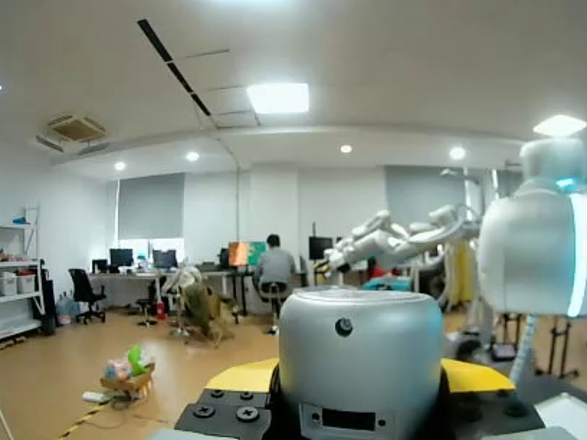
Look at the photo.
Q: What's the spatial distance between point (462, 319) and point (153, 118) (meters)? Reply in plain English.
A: Measured in 3D, the distance from point (462, 319) to point (153, 118) is 4.61 m.
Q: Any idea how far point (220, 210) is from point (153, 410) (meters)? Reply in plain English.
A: The 3D distance between point (220, 210) and point (153, 410) comes to 3.75 m.
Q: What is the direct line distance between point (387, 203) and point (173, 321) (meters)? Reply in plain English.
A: Measured in 3D, the distance from point (387, 203) to point (173, 321) is 3.91 m.
